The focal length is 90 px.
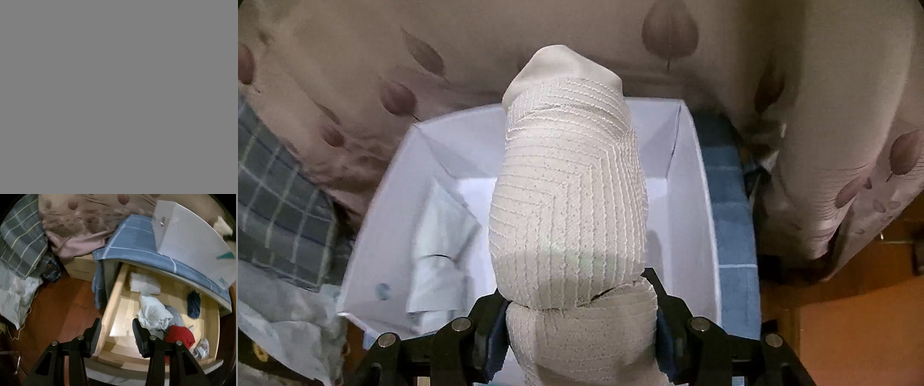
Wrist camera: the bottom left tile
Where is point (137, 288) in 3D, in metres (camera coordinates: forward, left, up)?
(0.250, -0.058, 0.019)

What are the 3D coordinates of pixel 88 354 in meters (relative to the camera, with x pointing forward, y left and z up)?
(0.062, 0.023, -0.050)

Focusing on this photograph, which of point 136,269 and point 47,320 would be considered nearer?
point 136,269

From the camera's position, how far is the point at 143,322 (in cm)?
20.9

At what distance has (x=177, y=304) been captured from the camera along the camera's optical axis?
0.862 feet

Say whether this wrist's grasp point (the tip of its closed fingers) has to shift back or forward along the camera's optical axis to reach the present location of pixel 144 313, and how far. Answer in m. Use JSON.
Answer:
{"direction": "forward", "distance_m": 0.079}

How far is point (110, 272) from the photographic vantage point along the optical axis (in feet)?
0.662

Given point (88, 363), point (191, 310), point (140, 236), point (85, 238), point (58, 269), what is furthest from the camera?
point (58, 269)

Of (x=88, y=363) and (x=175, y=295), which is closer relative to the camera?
(x=88, y=363)

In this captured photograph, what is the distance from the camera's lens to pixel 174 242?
0.401ft

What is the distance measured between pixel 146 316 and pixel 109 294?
13.6 centimetres

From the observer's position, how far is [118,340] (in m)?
0.214

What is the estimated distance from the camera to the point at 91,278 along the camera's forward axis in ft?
2.042

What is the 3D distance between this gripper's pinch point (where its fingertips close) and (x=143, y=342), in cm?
6.6

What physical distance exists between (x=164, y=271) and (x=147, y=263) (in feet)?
0.114

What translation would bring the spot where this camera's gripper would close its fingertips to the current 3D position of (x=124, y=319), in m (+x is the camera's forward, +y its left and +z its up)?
(0.108, -0.021, -0.030)

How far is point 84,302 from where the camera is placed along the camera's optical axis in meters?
0.593

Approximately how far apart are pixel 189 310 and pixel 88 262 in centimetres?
52.7

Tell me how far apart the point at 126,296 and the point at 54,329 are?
1.873 feet

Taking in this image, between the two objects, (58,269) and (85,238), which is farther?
(58,269)

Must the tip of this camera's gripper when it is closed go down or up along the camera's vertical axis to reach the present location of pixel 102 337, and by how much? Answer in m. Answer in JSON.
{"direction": "down", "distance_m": 0.041}

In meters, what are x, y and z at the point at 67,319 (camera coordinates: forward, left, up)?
(0.533, 0.330, -0.164)

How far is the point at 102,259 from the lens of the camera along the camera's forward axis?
0.149 meters

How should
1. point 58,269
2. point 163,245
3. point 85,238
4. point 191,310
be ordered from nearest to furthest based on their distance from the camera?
point 163,245, point 191,310, point 85,238, point 58,269

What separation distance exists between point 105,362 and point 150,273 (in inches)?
11.86

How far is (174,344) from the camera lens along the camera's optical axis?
64 millimetres

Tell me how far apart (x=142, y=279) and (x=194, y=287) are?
142mm
